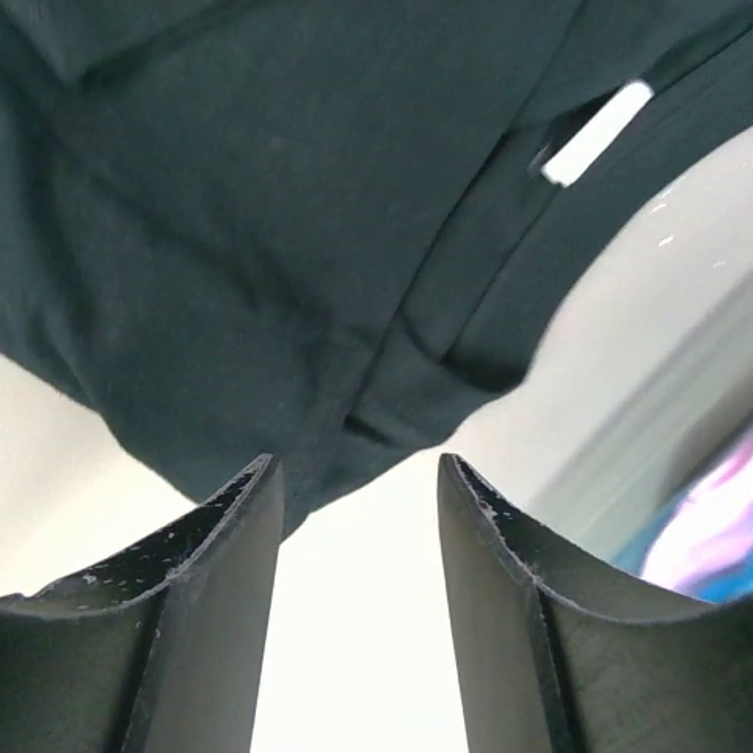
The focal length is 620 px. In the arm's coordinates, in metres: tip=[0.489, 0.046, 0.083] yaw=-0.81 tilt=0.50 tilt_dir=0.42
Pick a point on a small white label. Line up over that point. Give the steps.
Small white label: at (611, 121)
Going straight down, the gripper lands at: (332, 384)
Offset right in the image ≈ 0.080 m
Offset up in the image ≈ 0.078 m
Image right, in the arm's axes = (cos(yaw), sin(yaw)) = (cos(-0.81), sin(-0.81)) = (0.689, -0.724)
Image up, in the arm's axes = (-sin(yaw), cos(yaw)) = (0.724, 0.689)
Move = offset right × image right + offset up × image up = 0.080 × (0.689, -0.724) + 0.078 × (0.724, 0.689) = (0.112, -0.004) m
Goal = tip + move = (0.489, 0.046) + (0.112, -0.004) = (0.601, 0.042) m
Length of the move = √(0.112² + (-0.004)²) = 0.112 m
Lined up to begin with (within 0.02 m)? 0.112 ≥ 0.02, so no
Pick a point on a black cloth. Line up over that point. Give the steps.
Black cloth: at (261, 226)
Going straight down, the gripper lands at: (332, 384)
Offset right in the image ≈ -0.020 m
Offset up in the image ≈ 0.049 m
Image right, in the arm's axes = (cos(yaw), sin(yaw)) = (cos(-0.81), sin(-0.81)) = (0.689, -0.724)
Image up, in the arm's axes = (-sin(yaw), cos(yaw)) = (0.724, 0.689)
Move = offset right × image right + offset up × image up = -0.020 × (0.689, -0.724) + 0.049 × (0.724, 0.689) = (0.022, 0.048) m
Goal = tip + move = (0.489, 0.046) + (0.022, 0.048) = (0.511, 0.094) m
Length of the move = √(0.022² + 0.048²) = 0.053 m
Lined up to begin with (within 0.02 m)? 0.053 ≥ 0.02, so no
